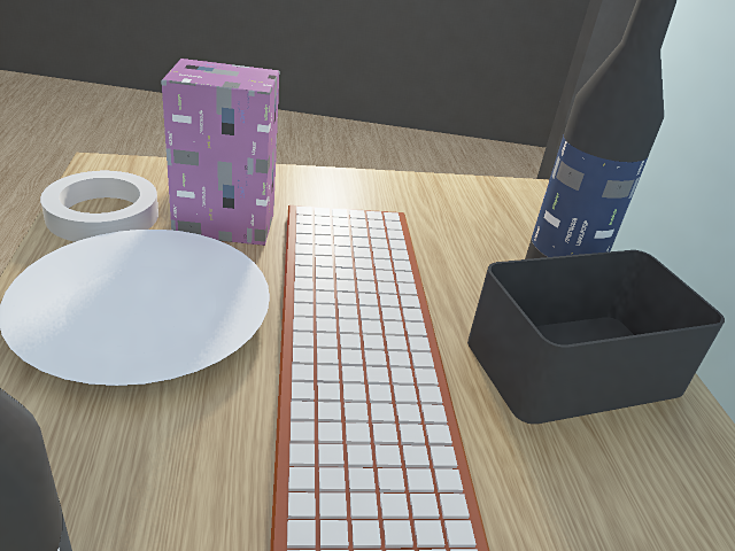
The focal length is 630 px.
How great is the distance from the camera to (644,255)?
0.561 metres

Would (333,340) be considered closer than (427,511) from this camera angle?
No

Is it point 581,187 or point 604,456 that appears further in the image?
point 581,187

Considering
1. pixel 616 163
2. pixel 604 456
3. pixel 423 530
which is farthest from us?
pixel 616 163

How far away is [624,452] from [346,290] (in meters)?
0.260

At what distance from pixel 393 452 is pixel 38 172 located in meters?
2.616

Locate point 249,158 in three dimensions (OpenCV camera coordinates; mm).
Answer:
(-109, -108, 586)

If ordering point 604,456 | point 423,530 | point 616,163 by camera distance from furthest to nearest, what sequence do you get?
1. point 616,163
2. point 604,456
3. point 423,530

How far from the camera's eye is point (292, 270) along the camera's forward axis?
23.10 inches

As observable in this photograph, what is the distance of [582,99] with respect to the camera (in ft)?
1.776

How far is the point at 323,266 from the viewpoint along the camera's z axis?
0.595m

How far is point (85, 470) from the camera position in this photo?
403mm

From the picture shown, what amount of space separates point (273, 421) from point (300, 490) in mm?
73

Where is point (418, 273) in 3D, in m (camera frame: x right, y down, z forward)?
(0.049, -0.002, 0.607)

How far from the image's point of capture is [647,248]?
779 millimetres

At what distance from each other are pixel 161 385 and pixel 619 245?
2.051ft

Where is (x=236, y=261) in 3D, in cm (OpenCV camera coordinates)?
(-12.3, -1.3, 58.7)

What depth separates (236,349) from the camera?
1.597ft

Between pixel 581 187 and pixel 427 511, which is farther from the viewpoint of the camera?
pixel 581 187

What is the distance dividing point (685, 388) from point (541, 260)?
15.8 centimetres

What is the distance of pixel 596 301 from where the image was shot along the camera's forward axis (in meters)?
0.586

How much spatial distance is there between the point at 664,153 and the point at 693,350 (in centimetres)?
34.5

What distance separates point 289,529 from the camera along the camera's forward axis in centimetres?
36.7
